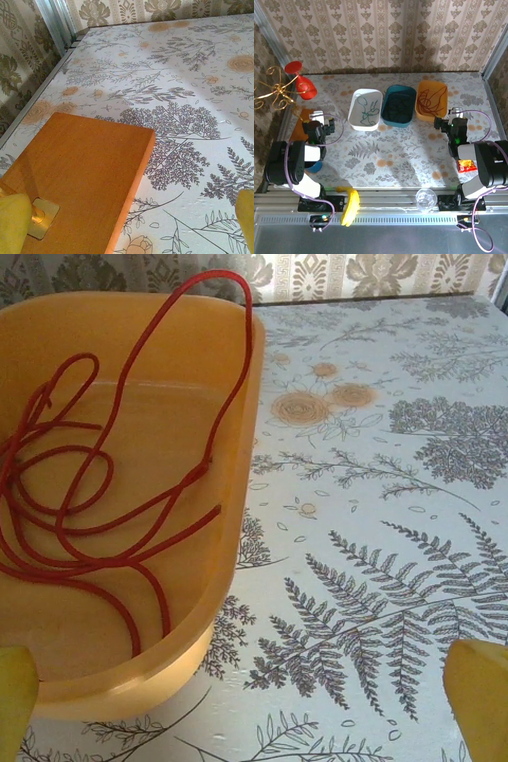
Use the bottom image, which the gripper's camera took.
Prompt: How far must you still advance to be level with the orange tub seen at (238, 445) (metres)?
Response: About 0.086 metres, forward only.

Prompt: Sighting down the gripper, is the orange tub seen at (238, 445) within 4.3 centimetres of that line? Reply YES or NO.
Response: YES

